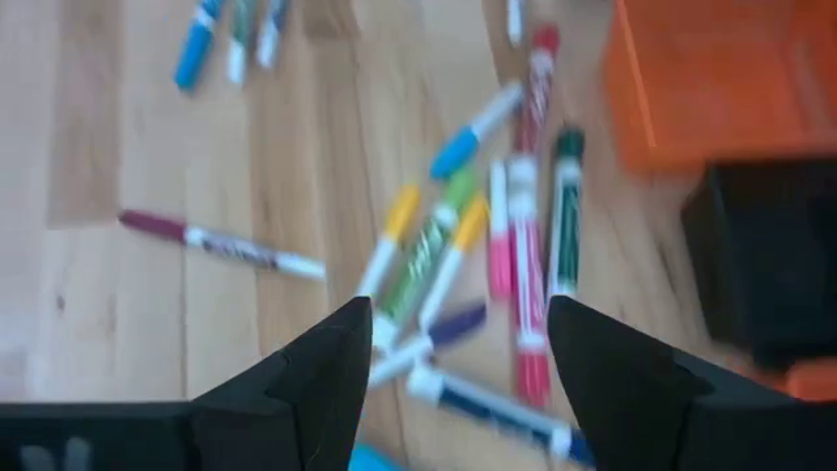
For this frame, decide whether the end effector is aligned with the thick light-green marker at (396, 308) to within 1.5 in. no
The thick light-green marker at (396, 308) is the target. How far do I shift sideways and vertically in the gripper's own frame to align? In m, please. 0.024 m left / 0.069 m down
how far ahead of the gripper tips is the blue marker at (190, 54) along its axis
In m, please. ~0.221 m
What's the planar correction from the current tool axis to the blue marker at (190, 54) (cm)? 17.0 cm left / 7.2 cm up
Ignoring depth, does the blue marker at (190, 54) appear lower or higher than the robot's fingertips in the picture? higher
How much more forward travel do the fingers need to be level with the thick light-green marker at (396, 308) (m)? ~0.120 m
